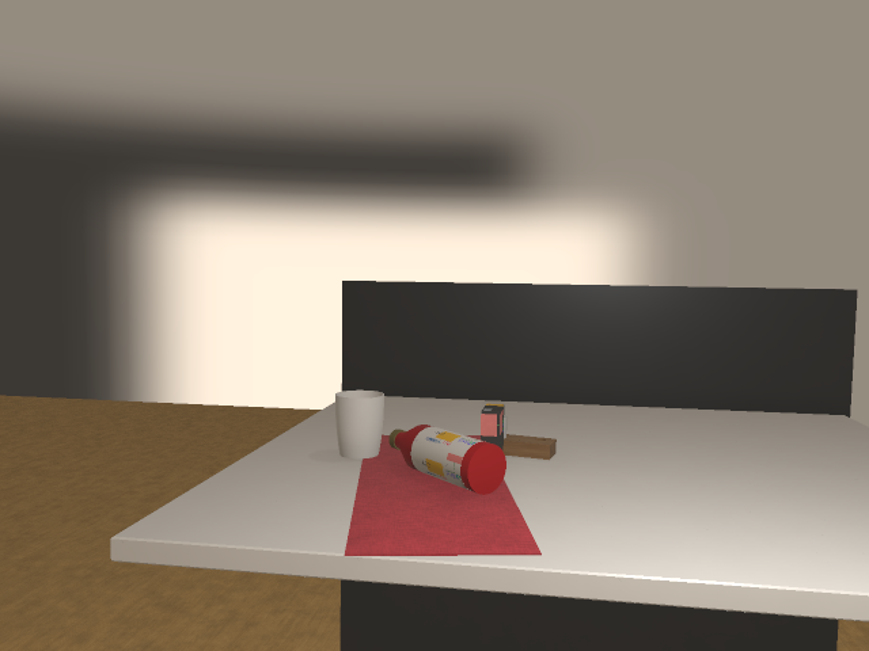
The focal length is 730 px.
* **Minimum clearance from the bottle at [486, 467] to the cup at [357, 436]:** 3.0 centimetres
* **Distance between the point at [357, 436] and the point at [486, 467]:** 24.9 centimetres
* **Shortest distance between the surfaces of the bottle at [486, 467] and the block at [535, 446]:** 11.5 centimetres
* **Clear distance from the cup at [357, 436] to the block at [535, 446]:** 17.3 centimetres
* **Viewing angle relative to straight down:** 86°
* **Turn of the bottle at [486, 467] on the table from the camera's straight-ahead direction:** 37°
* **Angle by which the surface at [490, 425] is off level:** 90°
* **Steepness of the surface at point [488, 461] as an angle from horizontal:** 90°
